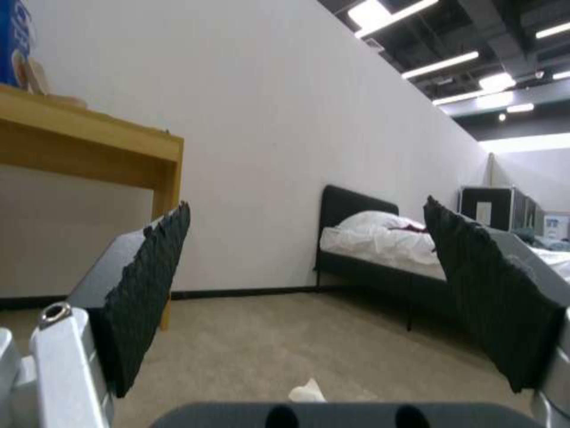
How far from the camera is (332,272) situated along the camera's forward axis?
281.6cm

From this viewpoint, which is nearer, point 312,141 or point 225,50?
point 225,50

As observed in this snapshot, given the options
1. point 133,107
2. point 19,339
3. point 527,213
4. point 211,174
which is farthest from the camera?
point 527,213

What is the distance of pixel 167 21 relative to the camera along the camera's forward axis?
1936mm

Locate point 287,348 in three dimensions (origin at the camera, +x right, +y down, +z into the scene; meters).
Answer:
(0.008, 0.552, 1.583)

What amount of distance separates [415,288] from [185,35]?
85.75 inches

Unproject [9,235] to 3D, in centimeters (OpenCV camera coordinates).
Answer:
(-146.1, 8.7, 152.0)

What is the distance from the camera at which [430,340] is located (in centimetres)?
203.0

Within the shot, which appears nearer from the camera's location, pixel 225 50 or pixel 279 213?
pixel 225 50

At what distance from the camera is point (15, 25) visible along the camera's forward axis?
50.83 inches

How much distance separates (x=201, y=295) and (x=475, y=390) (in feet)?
5.750

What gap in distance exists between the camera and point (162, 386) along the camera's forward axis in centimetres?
108.7

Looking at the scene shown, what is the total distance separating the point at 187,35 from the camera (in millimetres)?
2028

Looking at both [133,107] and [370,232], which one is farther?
[370,232]

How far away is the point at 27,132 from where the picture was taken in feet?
4.513

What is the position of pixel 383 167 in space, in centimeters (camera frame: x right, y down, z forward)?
(122.9, -43.4, 364.2)

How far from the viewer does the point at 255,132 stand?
95.52 inches

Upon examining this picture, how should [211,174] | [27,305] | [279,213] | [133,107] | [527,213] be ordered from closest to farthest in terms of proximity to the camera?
[27,305] → [133,107] → [211,174] → [279,213] → [527,213]

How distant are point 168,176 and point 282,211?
1201 mm

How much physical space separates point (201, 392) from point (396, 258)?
1.723 metres

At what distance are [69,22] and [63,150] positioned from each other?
569 millimetres

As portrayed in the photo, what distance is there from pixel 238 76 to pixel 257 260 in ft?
3.749

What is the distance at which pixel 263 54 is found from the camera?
96.36 inches
